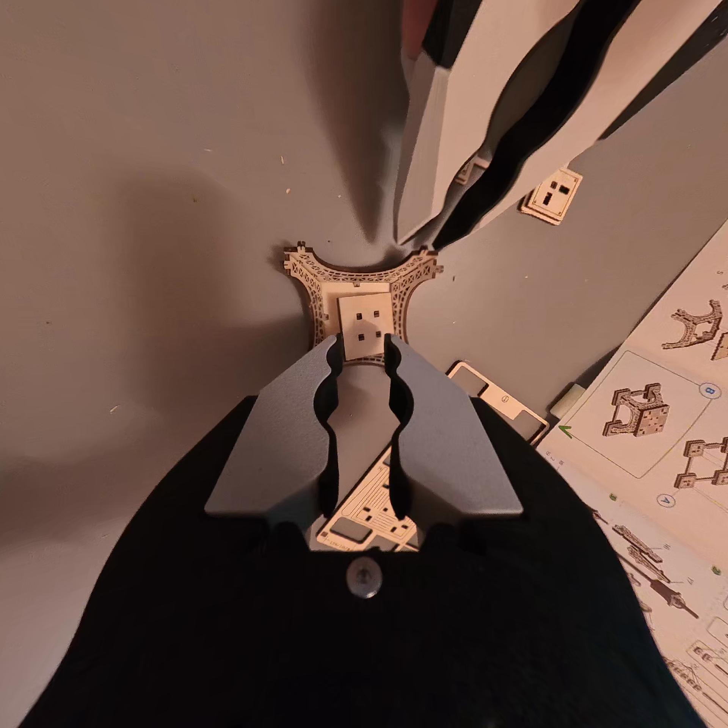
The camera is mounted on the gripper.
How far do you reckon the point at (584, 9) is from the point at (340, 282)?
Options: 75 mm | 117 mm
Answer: 117 mm
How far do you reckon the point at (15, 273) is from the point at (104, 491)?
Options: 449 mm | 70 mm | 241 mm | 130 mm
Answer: 130 mm
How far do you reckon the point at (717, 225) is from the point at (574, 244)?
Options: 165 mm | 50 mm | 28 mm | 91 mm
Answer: 91 mm
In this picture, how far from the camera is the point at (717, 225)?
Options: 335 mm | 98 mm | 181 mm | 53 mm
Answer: 181 mm
